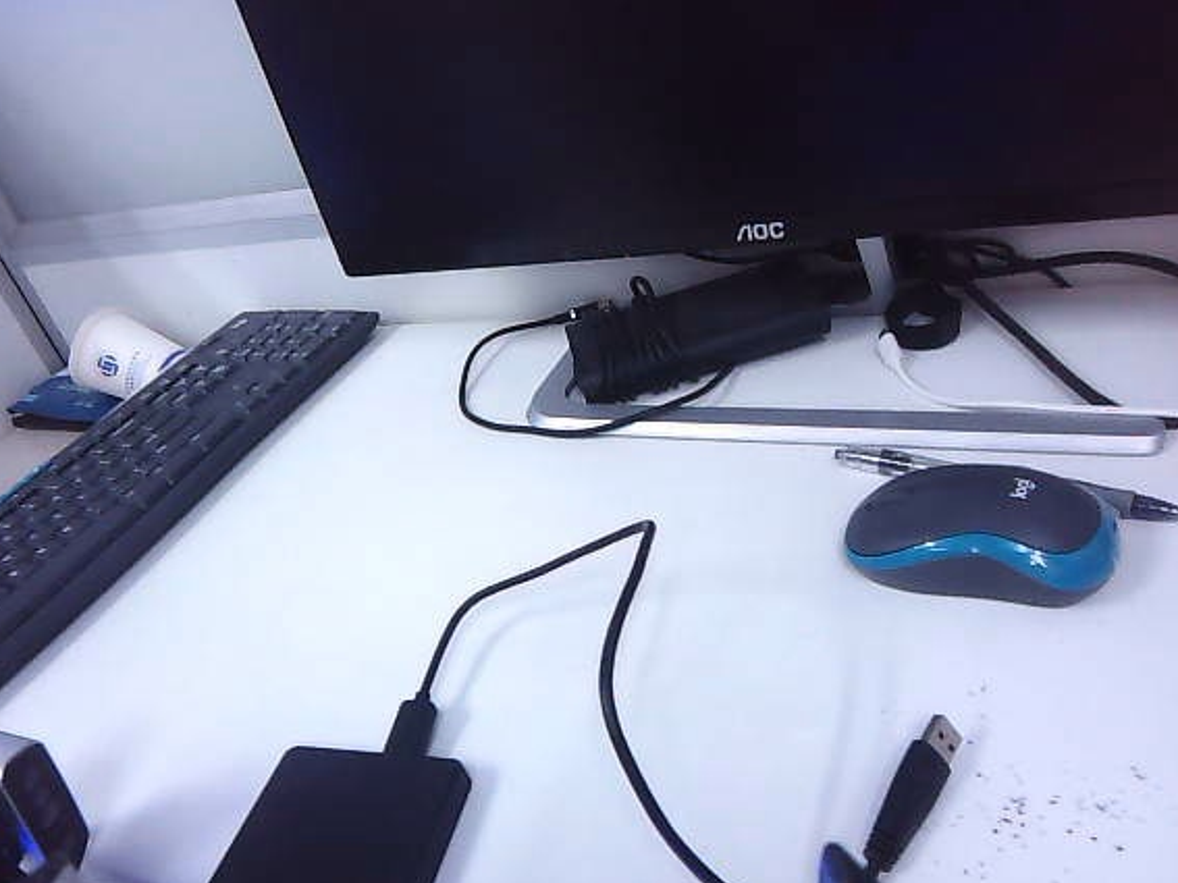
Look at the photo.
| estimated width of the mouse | 5.0 centimeters |
